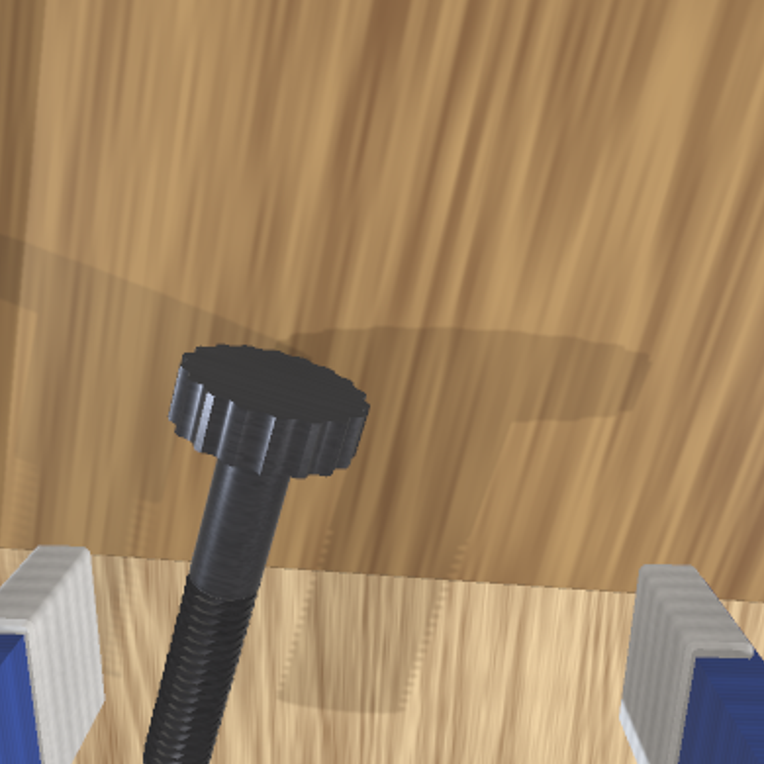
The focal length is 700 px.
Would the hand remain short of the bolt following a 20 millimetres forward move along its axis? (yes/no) yes
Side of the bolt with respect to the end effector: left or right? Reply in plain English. For the bolt, it's left.
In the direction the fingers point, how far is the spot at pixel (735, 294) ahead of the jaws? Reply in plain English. Around 71 millimetres to go.
